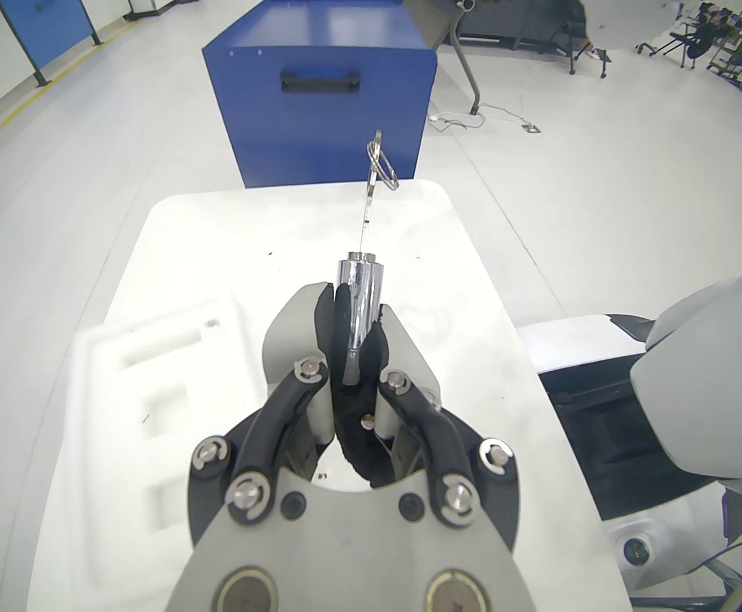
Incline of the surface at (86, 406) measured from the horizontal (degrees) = 10
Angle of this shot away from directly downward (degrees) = 35
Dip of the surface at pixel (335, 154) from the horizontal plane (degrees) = 86
